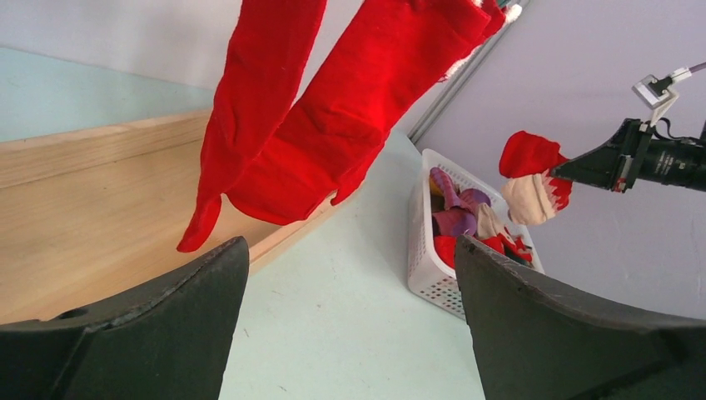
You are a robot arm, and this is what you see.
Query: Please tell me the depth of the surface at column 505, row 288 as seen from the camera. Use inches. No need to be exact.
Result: 4 in
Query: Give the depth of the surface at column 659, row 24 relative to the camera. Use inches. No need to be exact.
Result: 26 in
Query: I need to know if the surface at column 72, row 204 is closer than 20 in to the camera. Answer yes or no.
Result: yes
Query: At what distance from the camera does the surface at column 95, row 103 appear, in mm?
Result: 493 mm
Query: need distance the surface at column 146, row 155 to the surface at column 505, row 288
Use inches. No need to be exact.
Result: 20 in
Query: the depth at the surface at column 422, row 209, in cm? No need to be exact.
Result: 59 cm
